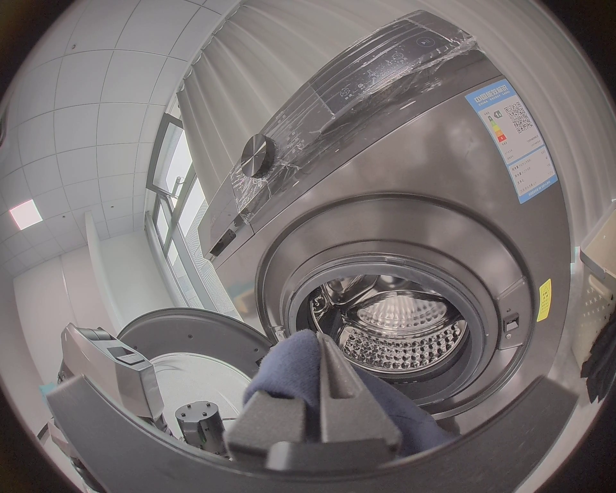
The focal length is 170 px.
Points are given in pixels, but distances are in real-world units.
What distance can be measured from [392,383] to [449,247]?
0.343 metres

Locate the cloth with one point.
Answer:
(289, 366)

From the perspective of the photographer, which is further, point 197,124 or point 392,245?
point 197,124

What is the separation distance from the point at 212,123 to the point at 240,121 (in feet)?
1.194

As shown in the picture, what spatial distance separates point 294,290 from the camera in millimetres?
262

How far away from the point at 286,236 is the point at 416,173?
0.179 meters

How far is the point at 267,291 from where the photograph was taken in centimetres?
30.8

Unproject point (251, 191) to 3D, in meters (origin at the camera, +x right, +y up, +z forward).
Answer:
(-0.085, 0.083, 0.233)

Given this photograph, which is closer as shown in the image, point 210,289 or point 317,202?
point 317,202

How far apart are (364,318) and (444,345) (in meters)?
0.284

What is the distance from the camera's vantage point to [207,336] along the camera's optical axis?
0.871 feet

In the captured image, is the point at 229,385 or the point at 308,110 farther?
the point at 229,385

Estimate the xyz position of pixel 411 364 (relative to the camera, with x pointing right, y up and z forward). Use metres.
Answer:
(0.280, -0.322, 0.348)

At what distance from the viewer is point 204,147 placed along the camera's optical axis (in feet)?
3.555

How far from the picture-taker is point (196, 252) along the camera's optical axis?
222.8cm

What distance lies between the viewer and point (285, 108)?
0.179 meters

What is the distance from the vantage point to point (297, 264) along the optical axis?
0.253 m

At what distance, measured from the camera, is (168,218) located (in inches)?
92.08
